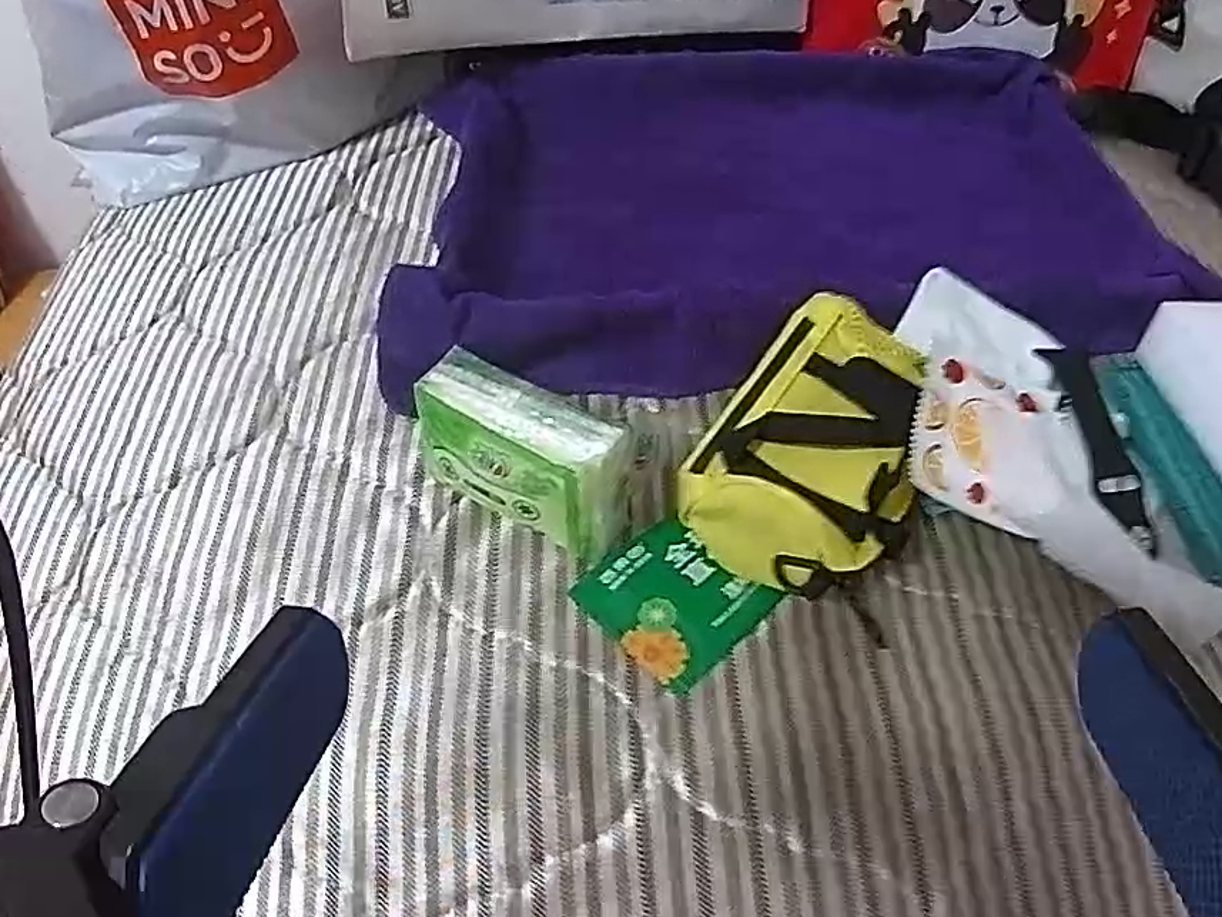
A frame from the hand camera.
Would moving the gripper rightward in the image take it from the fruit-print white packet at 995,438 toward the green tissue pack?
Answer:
no
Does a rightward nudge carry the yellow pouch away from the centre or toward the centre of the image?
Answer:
away from the centre
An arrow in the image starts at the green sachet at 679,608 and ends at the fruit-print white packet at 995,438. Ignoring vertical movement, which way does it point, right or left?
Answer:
right
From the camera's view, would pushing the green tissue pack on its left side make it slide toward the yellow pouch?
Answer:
yes
